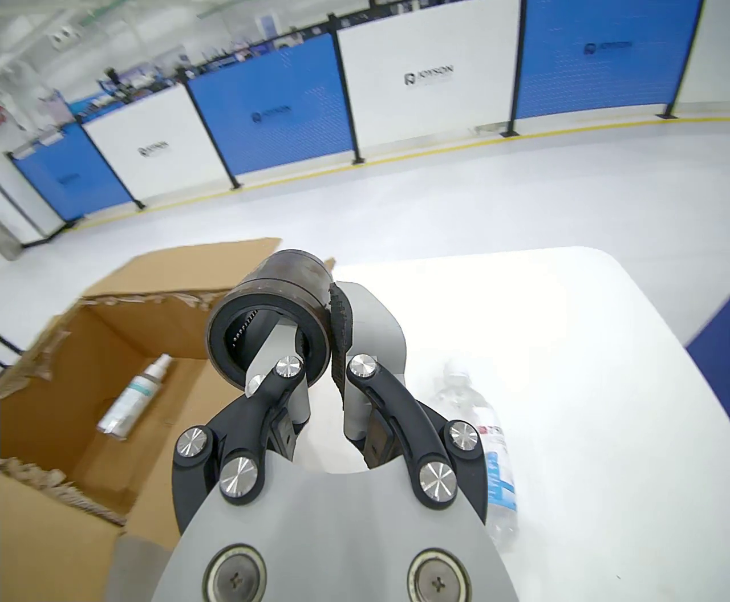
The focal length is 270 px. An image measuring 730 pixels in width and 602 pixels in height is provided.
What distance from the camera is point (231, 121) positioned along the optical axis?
264.6 cm

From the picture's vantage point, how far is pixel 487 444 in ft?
0.82

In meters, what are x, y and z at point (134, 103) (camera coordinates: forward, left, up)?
(2.582, 2.028, 1.901)

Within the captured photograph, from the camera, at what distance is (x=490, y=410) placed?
0.27 m

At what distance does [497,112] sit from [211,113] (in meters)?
2.70

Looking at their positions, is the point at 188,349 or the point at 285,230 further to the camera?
the point at 285,230

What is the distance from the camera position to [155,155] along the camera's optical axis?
2.92 metres

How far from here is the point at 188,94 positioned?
2513 millimetres

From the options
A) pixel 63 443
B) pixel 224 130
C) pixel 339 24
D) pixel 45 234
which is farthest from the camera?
pixel 45 234

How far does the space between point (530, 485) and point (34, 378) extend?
23.70 inches

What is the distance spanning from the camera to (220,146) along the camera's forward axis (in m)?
2.82

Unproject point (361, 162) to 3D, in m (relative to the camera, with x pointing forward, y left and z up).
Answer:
(2.758, -0.179, 1.366)

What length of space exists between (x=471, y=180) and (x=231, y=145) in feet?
7.75

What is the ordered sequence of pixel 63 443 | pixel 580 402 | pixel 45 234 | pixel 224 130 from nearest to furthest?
pixel 580 402
pixel 63 443
pixel 224 130
pixel 45 234

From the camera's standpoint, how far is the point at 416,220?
181.5cm

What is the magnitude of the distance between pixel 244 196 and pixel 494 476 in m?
3.09

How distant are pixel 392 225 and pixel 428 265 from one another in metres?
1.39

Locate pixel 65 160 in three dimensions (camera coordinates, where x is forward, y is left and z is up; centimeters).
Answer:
(299.2, 315.0, 156.8)

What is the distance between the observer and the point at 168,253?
0.44 m

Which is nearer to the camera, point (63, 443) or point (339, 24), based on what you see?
point (63, 443)

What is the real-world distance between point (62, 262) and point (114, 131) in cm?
146.5

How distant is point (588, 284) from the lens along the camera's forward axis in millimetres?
402

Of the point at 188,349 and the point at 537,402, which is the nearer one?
the point at 537,402
